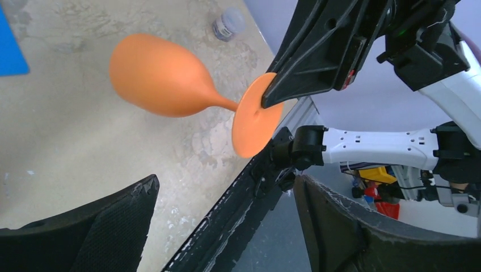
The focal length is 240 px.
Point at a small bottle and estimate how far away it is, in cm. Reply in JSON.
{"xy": [229, 24], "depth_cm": 55.6}
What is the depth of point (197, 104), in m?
0.23
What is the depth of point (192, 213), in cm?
44.5
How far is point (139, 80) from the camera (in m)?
0.23
